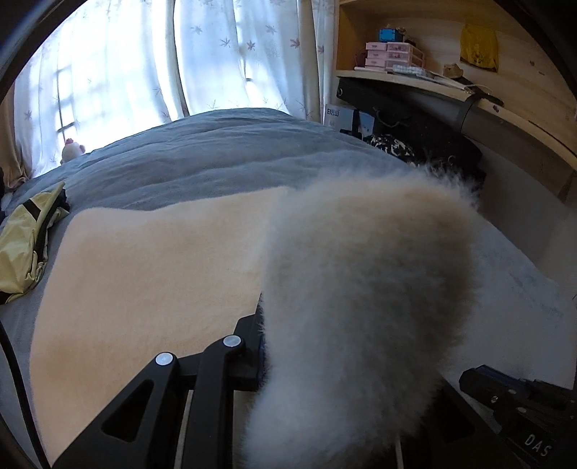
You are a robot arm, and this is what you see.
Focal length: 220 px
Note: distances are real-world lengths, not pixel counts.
- measured distance the spot at (243, 119) to the spot at (369, 154): 51.1 centimetres
- camera range to the spot at (243, 119): 74.4 centimetres
- direct distance the spot at (260, 86)–the spot at (245, 340): 131.0 centimetres
